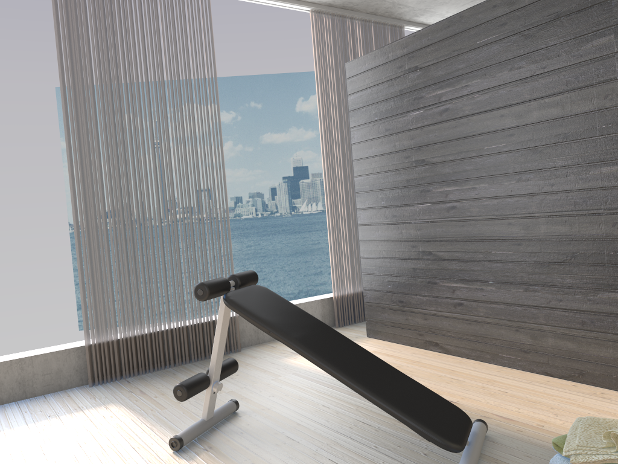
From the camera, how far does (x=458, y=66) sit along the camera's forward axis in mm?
3273

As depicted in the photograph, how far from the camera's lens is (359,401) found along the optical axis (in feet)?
9.24

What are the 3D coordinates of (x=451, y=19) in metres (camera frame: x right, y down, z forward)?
(0.88, -1.30, 3.29)

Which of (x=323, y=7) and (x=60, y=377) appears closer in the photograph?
(x=60, y=377)

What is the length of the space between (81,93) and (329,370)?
2527 millimetres

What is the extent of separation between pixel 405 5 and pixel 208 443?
3.96 meters

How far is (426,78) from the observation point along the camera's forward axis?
137 inches

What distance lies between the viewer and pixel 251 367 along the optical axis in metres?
3.64

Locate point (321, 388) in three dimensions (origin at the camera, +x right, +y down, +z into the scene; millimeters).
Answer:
(74, 899, 3071)

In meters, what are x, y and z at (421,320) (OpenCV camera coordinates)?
(0.78, 0.61, 3.72)

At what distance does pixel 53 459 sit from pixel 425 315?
237 centimetres

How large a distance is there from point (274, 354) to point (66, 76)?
235 cm

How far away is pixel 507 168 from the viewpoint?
3057 millimetres

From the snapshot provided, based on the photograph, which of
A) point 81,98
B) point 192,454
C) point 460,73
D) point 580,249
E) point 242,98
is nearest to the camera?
point 192,454

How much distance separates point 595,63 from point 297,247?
1219 inches

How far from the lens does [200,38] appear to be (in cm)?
396

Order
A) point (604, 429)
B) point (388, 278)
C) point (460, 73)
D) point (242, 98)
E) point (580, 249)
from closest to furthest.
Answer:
point (604, 429)
point (580, 249)
point (460, 73)
point (388, 278)
point (242, 98)

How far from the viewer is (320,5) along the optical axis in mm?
4543

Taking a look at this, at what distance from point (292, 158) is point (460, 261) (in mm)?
30316

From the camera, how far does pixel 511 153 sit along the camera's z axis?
119 inches

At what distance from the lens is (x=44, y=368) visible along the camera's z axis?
3397 mm

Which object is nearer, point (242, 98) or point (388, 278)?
point (388, 278)

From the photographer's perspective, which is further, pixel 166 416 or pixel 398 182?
pixel 398 182
